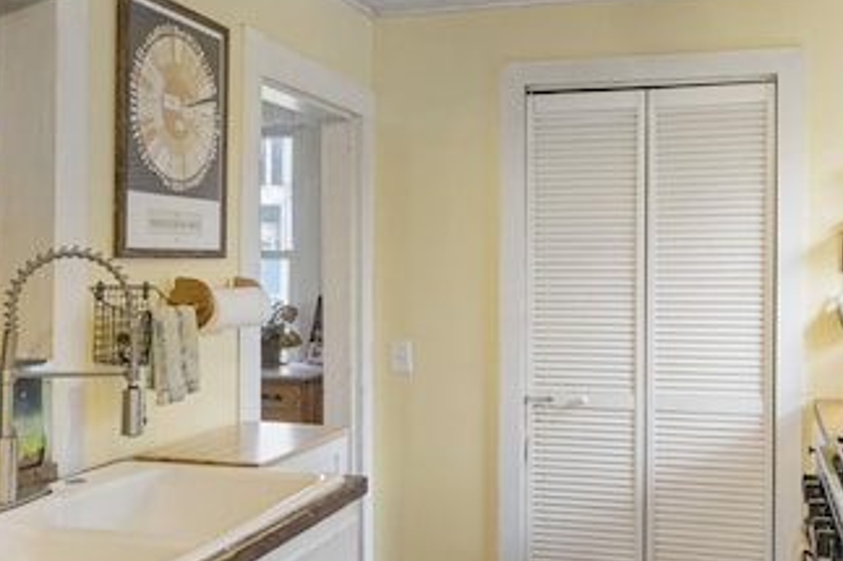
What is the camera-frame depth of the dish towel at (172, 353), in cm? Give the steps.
Edge pixels: (174, 305), (176, 403)
Real span across the view ≈ 21.4 cm
Span in pixels = √((176 - 174)² + (403 - 305)²) = 98 px
Focal length ≈ 880 px
Depth = focal length · real span / span in pixels = 880 · 21.4 / 98 = 192.2 cm
